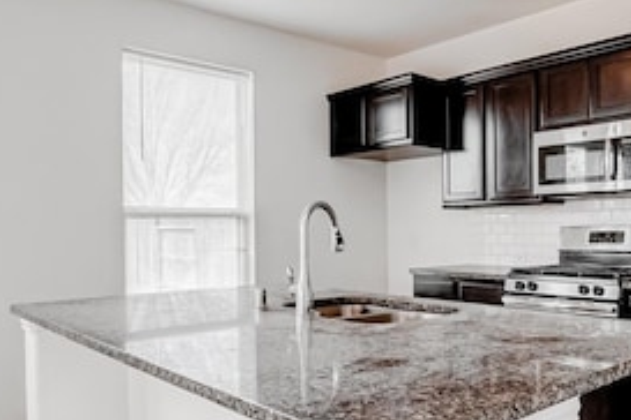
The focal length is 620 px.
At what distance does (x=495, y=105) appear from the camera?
4.17 metres

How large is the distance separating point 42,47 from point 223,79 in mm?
1142

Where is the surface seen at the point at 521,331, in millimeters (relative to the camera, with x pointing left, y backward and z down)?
(-606, -1723, 357)

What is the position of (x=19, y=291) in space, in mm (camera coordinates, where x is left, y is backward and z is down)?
(1575, -3977, 472)

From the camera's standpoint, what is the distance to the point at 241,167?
192 inches

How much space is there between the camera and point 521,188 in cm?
395

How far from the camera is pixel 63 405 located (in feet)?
8.71

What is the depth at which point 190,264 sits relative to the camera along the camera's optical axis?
15.1 ft

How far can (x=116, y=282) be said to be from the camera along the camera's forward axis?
4.25 m

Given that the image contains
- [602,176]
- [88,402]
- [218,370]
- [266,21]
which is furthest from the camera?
[266,21]

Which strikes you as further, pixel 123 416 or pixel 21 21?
pixel 21 21

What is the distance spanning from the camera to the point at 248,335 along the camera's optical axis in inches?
75.7

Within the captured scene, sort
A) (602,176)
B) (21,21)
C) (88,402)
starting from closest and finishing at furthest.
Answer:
(88,402) → (602,176) → (21,21)

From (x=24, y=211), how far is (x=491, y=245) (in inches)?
118

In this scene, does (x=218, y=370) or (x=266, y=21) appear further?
(x=266, y=21)

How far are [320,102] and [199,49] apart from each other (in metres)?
1.02

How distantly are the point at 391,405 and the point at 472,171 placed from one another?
137 inches

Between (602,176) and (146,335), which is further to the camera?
(602,176)

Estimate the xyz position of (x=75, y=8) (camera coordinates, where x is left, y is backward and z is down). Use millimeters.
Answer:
(1338, -4184, -1188)

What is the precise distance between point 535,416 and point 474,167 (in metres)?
3.37

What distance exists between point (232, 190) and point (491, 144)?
192cm

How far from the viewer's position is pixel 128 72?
14.5 feet

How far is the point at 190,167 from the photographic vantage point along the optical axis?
183 inches
